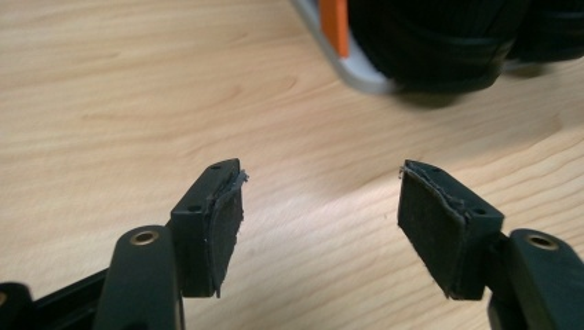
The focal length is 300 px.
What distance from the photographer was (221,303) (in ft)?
0.53

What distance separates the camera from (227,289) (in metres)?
0.17

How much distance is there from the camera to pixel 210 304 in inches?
6.21
